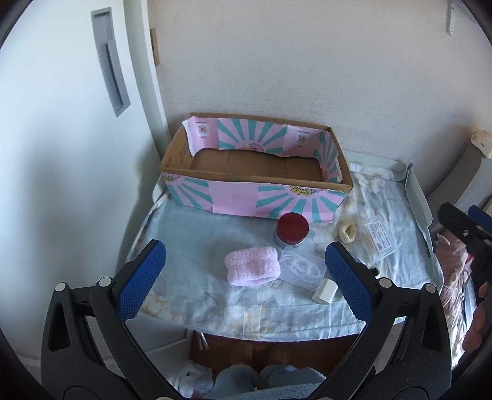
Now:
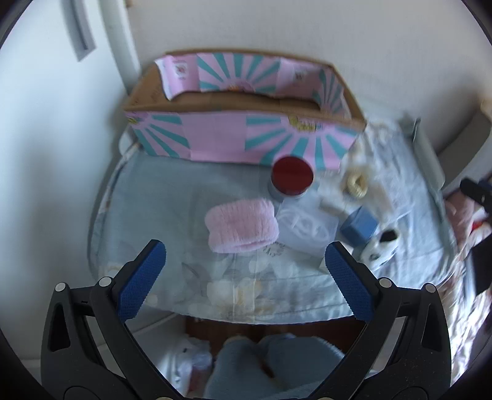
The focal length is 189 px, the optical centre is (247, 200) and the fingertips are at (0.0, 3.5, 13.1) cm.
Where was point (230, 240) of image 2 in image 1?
[244, 276]
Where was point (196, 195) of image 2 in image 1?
[216, 241]
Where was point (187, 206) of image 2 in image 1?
[209, 249]
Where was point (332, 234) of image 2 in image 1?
[322, 273]
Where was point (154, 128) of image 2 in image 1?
[184, 186]
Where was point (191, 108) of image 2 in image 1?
[216, 176]
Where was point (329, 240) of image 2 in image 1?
[320, 277]
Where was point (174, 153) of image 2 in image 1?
[198, 205]
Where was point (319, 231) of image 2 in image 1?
[312, 270]
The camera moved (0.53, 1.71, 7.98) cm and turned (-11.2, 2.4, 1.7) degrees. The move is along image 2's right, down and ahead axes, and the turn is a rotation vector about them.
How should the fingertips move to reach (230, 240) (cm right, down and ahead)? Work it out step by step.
Same point in image 1: (244, 276)
Lens distortion: small
Without the rotation = (244, 276) rotated by (11.2, -2.4, -1.7) degrees = (238, 236)
Disparity in x = 238 - 230 = 8 px, too small to triangulate
Depth by eye ~ 21.7 cm
Right of the camera = (x - centre x) * depth / focal length = (230 - 247) * 21.7 / 189 = -2.0 cm
Down from the camera = (y - centre y) * depth / focal length = (240 - 200) * 21.7 / 189 = 4.6 cm
Offset = (right, down, depth) - fingertips = (-2.0, 4.6, 21.7) - (0.0, 3.5, 13.1) = (-2.0, 1.1, 8.6) cm
Between the fingers? no
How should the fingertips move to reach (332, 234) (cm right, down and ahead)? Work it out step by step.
Same point in image 1: (322, 273)
Lens distortion: too large to triangulate
Depth by eye ~ 24.3 cm
Right of the camera ~ 12.0 cm
Down from the camera ~ 4.8 cm
Offset = (right, down, depth) - fingertips = (12.0, 4.8, 24.3) - (0.0, 3.5, 13.1) = (12.0, 1.3, 11.2) cm
Between the fingers? no
